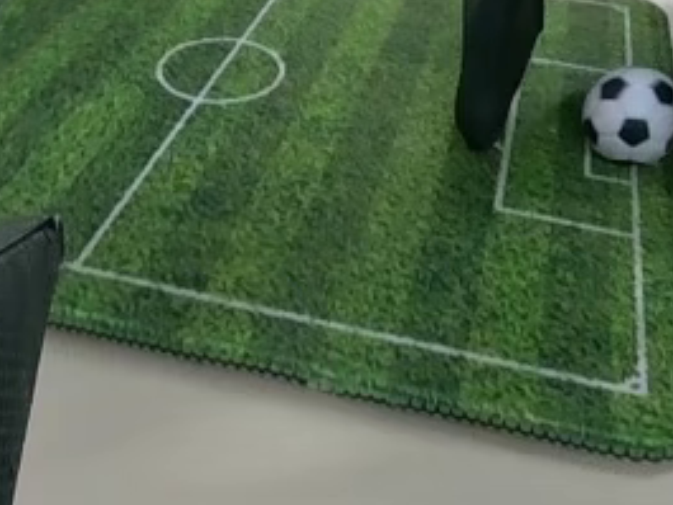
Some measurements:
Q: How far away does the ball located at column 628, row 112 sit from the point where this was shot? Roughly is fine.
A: 23cm
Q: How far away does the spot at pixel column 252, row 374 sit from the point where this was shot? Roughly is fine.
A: 17cm
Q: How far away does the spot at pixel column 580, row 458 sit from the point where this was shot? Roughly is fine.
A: 16cm
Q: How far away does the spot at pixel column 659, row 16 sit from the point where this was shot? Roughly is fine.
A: 31cm
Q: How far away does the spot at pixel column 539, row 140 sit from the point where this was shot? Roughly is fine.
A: 24cm
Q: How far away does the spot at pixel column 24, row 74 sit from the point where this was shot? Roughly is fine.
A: 25cm
